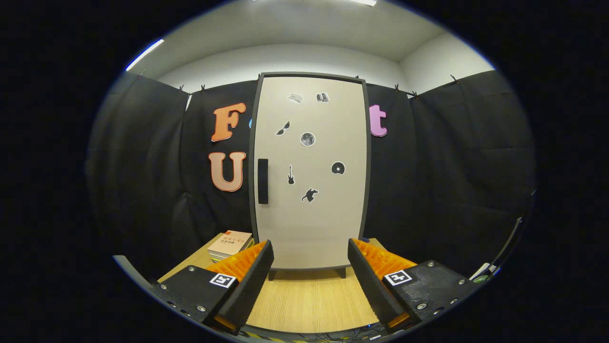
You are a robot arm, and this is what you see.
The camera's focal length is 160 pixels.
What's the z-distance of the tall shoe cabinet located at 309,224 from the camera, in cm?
47.0

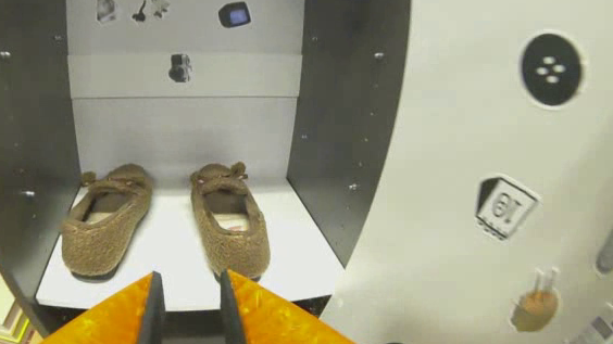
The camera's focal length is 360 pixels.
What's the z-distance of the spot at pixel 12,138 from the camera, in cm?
23.7

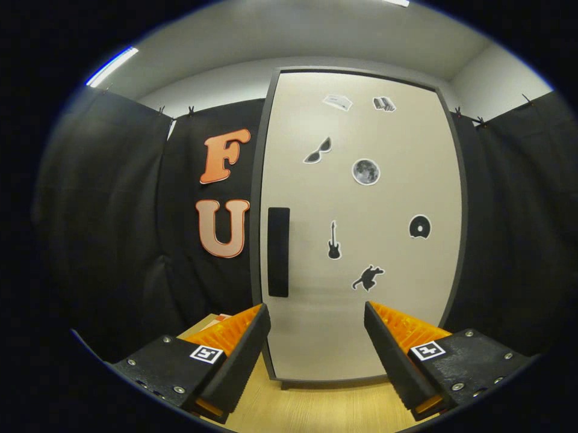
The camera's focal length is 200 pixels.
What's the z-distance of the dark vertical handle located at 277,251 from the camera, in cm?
27.9

